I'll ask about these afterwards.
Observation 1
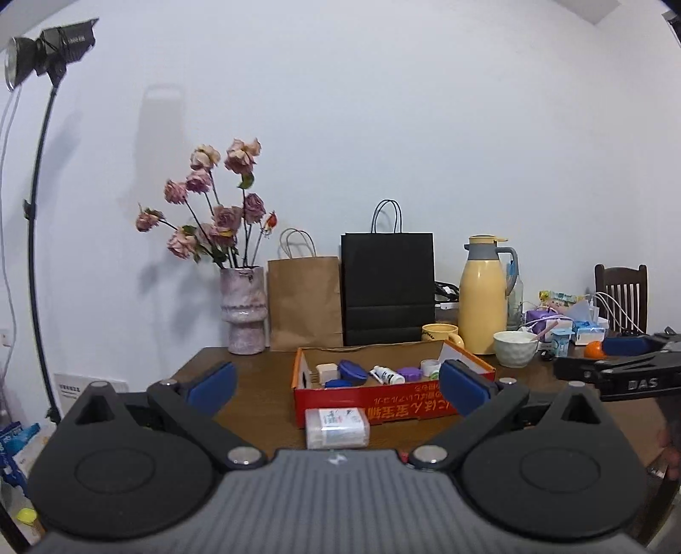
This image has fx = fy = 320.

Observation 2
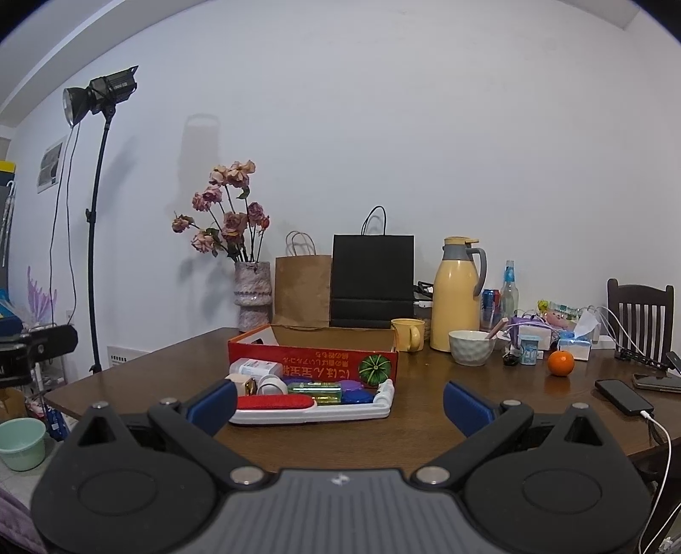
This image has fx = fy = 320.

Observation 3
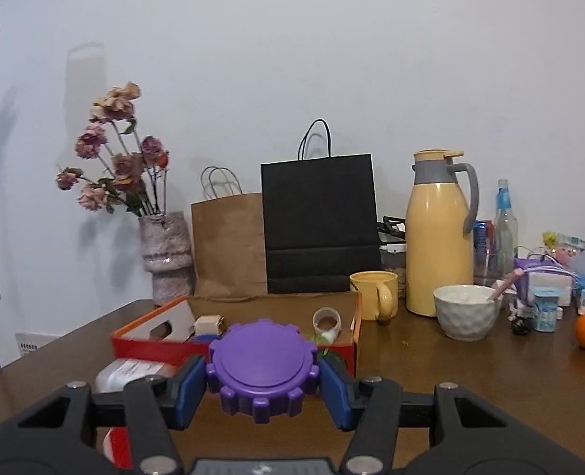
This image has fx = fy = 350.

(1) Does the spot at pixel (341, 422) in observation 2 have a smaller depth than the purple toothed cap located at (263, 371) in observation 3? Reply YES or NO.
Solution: NO
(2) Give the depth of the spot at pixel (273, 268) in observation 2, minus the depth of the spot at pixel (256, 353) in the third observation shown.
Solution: 973 mm
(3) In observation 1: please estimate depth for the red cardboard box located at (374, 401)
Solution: About 445 mm
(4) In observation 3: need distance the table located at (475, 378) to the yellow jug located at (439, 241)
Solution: About 284 mm
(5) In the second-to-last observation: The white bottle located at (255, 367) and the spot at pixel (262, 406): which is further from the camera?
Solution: The white bottle located at (255, 367)
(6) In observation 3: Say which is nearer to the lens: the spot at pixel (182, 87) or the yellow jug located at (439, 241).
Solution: The yellow jug located at (439, 241)
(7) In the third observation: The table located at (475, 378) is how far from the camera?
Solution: About 370 mm
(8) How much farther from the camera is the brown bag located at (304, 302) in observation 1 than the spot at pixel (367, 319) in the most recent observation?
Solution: 248 mm
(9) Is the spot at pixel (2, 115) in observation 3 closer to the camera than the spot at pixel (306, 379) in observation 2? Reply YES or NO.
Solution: NO
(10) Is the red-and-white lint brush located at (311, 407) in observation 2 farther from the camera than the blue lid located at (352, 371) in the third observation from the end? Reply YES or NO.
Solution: NO
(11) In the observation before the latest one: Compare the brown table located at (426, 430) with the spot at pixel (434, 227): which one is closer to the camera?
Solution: The brown table located at (426, 430)
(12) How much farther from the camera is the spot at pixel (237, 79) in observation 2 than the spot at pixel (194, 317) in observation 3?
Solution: 424 mm
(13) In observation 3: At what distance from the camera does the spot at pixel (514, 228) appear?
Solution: About 743 mm
